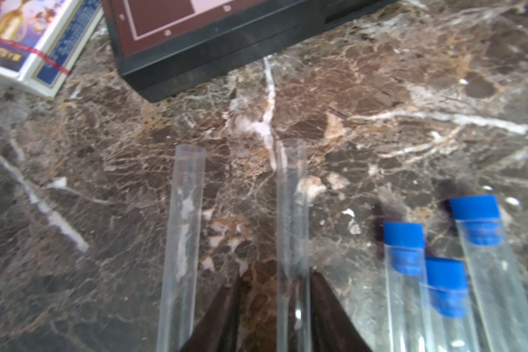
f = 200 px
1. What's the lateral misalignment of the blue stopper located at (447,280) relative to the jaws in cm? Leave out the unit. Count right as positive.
7.4
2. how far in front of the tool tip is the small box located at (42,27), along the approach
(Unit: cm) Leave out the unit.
8.1
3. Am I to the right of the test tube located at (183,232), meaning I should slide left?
yes
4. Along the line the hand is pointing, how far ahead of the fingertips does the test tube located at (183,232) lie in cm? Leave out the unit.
1.6
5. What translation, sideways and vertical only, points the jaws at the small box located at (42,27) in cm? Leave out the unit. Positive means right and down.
-13.8, -10.4
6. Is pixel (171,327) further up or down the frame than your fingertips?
down
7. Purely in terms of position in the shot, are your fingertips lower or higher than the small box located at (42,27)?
lower
